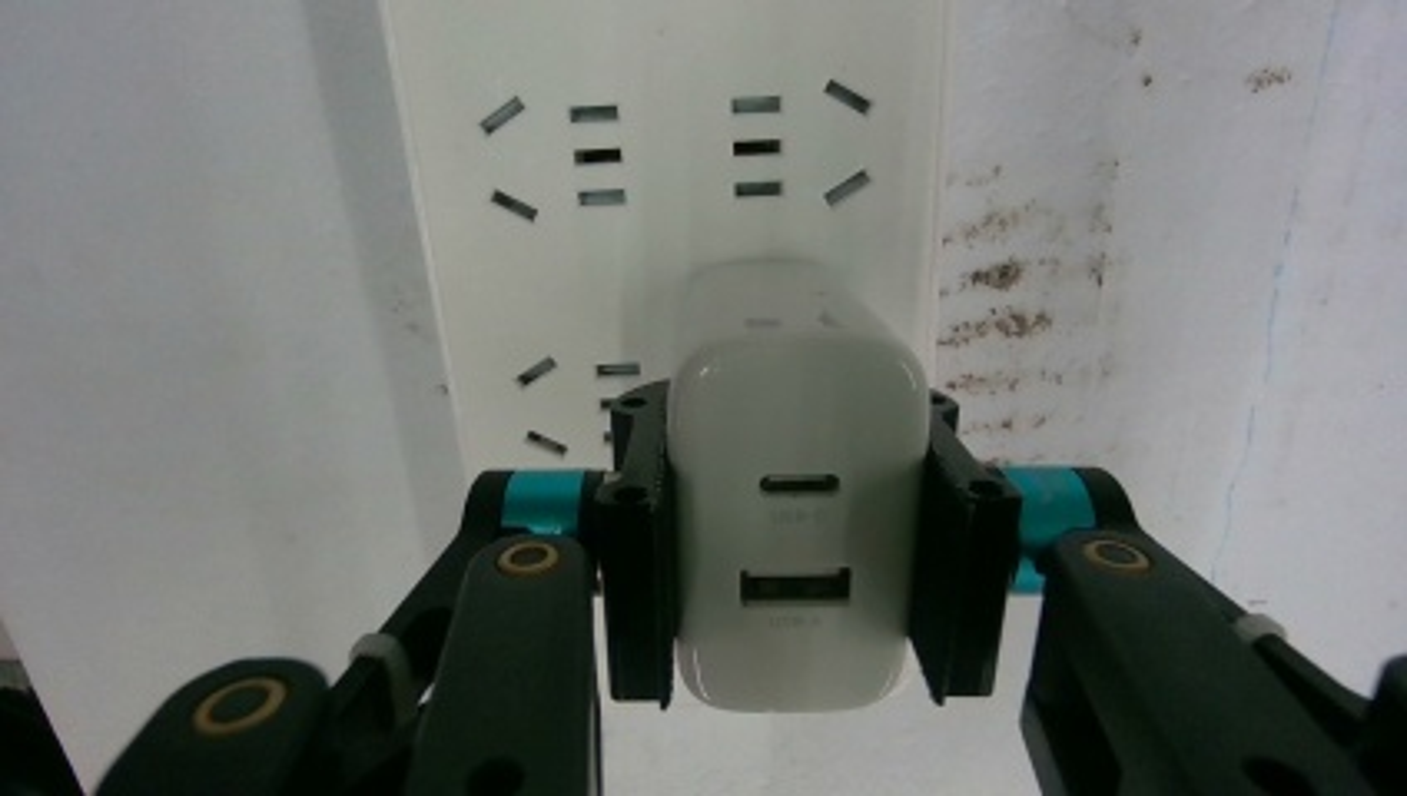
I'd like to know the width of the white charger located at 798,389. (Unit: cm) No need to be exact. Probably around 3 cm.
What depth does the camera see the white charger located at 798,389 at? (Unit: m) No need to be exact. Roughly 0.08 m.
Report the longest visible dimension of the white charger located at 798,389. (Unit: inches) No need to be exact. My estimate is 3 in.
